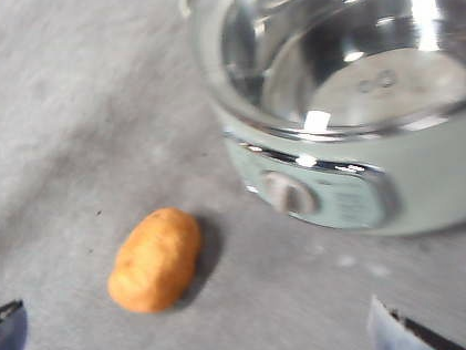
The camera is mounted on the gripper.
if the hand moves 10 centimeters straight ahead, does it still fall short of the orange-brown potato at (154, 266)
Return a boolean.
true

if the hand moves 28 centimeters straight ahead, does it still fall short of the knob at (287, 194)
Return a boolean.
false

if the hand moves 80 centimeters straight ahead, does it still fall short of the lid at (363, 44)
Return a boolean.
false

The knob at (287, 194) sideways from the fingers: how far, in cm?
5.0 centimeters right

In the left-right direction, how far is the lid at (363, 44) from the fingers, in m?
0.133 meters right

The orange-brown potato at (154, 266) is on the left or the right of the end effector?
left

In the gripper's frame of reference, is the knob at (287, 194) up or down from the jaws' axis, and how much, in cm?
2.8 centimeters down

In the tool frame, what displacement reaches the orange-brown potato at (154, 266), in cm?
4.2 centimeters left, 10.1 centimeters down, 22.8 centimeters forward

